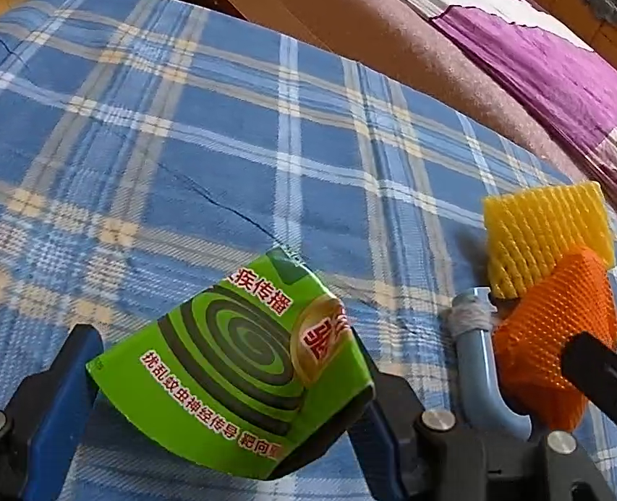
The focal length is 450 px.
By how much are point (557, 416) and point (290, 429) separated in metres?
0.142

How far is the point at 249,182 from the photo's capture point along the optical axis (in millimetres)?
198

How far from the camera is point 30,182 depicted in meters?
0.148

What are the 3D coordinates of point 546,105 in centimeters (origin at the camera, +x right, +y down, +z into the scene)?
(46.2, -25.5, 72.3)

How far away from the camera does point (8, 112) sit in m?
0.161

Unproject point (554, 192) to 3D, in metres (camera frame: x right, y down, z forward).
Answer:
(0.139, -0.029, 0.219)

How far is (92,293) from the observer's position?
0.449ft

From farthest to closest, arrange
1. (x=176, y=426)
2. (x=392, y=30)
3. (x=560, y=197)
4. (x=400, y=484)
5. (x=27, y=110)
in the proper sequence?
1. (x=392, y=30)
2. (x=560, y=197)
3. (x=27, y=110)
4. (x=176, y=426)
5. (x=400, y=484)

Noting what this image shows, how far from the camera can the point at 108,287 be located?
14.1 cm

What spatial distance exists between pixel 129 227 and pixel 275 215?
0.210 feet

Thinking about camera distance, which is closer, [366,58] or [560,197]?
[560,197]

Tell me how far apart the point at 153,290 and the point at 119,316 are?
16 millimetres

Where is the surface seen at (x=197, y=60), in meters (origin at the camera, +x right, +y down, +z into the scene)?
(-0.063, -0.113, 0.240)

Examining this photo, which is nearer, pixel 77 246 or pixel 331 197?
pixel 77 246

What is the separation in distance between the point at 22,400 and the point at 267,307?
65 mm

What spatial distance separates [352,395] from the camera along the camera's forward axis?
3.47 inches

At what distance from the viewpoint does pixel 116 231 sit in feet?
0.508

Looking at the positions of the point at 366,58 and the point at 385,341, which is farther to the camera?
the point at 366,58

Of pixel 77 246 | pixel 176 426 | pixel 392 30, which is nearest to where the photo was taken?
pixel 176 426

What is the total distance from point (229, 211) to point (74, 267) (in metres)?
0.069

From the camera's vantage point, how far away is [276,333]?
113 millimetres

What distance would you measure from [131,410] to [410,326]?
0.413 ft

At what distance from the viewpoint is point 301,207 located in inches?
7.95
